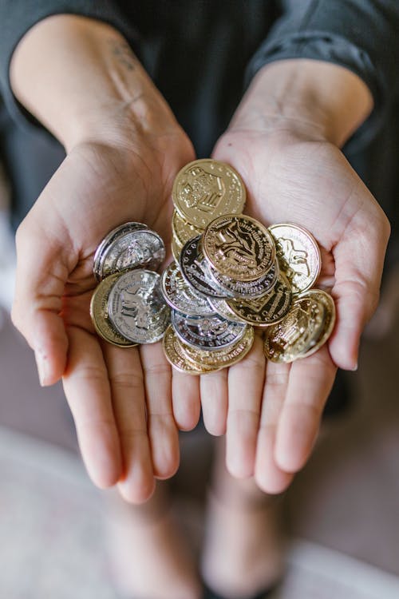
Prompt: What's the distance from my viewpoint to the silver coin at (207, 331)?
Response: I'd say 41.7 cm.

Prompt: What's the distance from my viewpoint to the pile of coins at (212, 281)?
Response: I'd say 41.2 cm.

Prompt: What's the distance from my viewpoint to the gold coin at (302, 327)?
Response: I'd say 39.9 cm.

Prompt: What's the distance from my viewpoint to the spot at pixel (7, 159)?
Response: I'd say 51.8 cm.

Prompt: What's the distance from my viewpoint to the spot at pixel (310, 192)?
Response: I'd say 41.5 cm.

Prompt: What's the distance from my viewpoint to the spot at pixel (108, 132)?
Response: I'd say 43.0 cm.

